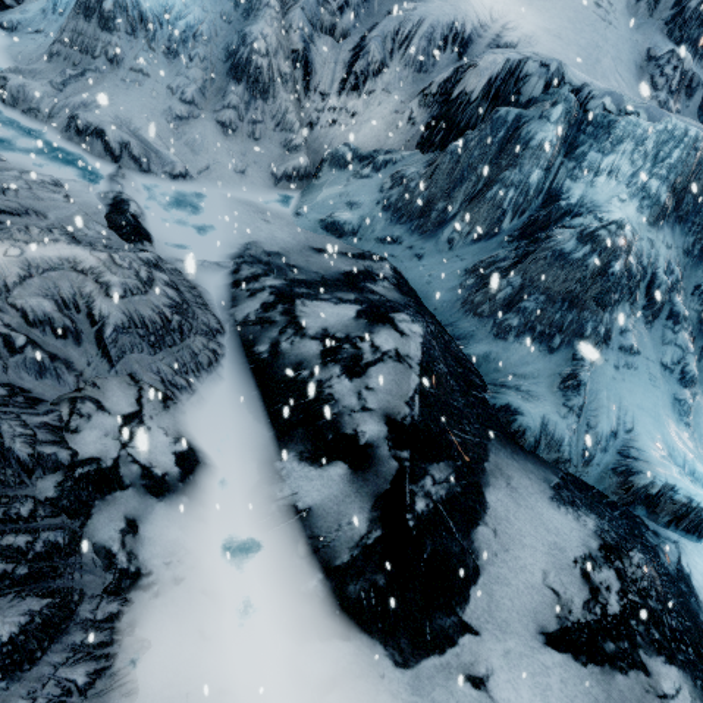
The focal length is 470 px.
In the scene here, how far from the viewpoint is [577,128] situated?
442 inches

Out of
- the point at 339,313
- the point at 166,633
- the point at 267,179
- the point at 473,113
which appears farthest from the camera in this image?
the point at 267,179

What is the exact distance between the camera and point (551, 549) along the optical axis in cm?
629

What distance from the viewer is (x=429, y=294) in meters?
10.6

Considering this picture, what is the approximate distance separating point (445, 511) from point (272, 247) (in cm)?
665

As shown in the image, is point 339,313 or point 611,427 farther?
point 611,427

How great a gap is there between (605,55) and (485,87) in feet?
30.4

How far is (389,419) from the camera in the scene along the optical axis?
21.8 feet

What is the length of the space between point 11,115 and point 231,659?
12.1 meters

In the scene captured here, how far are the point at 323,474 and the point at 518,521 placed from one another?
2831 millimetres

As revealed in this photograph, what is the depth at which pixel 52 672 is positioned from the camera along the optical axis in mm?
3852

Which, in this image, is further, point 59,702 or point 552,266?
point 552,266

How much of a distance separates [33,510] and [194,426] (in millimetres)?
2309

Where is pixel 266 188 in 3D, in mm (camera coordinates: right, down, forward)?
(-2215, -4273, 12480)

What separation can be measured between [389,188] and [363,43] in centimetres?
457

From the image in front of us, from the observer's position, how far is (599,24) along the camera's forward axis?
1764 centimetres

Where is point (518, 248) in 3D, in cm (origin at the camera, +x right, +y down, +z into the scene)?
(375, -229, 1043)

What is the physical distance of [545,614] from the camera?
5.65 m

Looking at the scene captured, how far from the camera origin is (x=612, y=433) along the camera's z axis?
341 inches

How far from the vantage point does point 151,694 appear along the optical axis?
13.9 ft

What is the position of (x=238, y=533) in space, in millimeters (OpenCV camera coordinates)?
(-1369, 2221, 5729)

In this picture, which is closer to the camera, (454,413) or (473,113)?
(454,413)

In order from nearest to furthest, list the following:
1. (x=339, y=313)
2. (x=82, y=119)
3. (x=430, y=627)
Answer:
1. (x=430, y=627)
2. (x=339, y=313)
3. (x=82, y=119)
